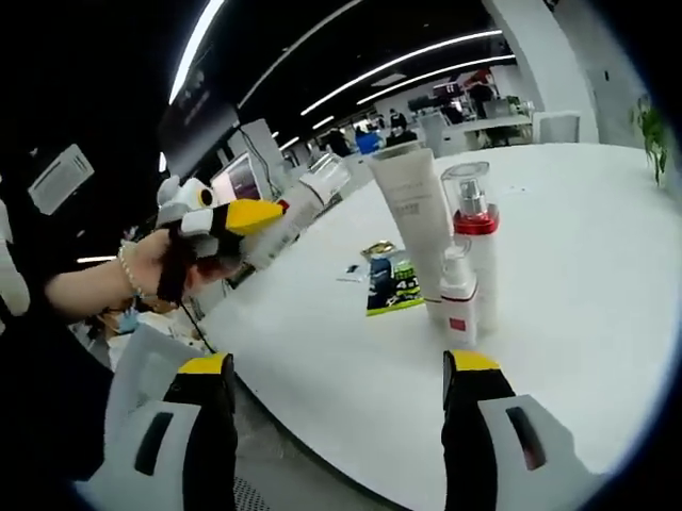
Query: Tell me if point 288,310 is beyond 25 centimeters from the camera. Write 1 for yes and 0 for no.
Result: 1
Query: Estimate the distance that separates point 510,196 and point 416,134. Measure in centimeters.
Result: 228.2 centimeters
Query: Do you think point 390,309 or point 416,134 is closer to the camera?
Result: point 390,309
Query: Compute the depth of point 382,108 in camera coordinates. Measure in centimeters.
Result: 424.7 centimeters
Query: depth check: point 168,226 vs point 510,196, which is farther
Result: point 510,196
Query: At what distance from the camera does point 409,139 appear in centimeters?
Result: 227.9 centimeters
